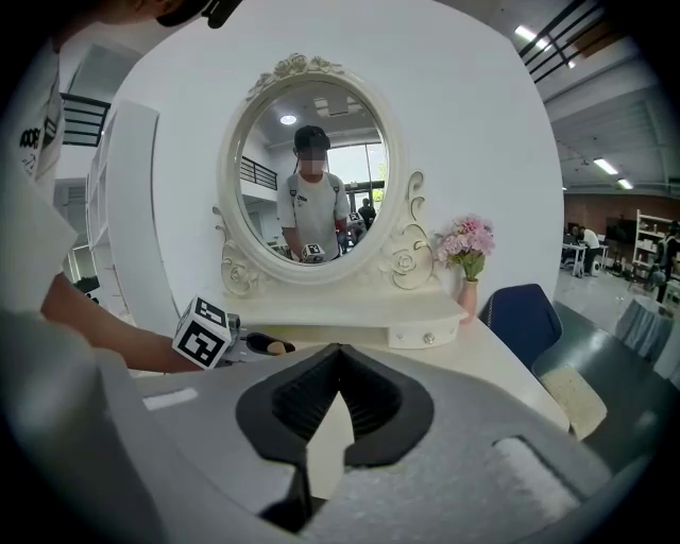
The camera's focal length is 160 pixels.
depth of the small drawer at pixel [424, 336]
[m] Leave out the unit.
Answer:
0.328
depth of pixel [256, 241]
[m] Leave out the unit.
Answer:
0.451
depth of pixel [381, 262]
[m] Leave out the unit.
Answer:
0.414
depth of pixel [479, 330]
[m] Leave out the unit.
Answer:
0.341
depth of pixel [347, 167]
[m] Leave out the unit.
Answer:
0.388
